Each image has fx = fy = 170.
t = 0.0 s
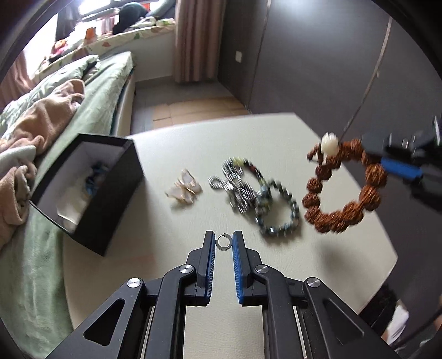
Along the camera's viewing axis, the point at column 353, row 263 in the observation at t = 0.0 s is 0.15 metres out.
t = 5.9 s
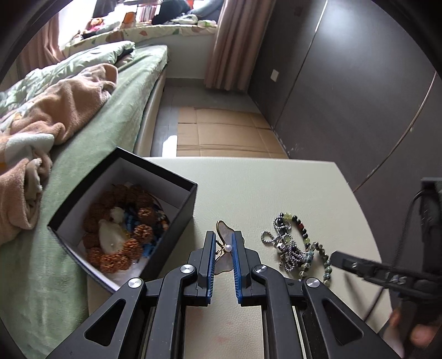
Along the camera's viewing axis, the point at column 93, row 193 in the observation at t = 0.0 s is 0.11 metres out.
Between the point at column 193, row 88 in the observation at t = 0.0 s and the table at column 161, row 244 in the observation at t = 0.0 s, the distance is 1.54 metres.
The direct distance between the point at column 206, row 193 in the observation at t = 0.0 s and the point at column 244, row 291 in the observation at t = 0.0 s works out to 0.14 metres.
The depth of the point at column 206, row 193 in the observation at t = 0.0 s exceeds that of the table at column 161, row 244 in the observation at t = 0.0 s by 0.04 metres.
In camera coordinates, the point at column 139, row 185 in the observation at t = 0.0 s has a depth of 0.19 metres.
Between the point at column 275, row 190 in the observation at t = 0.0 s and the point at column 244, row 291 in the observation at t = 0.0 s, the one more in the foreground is the point at column 244, row 291 in the observation at t = 0.0 s.
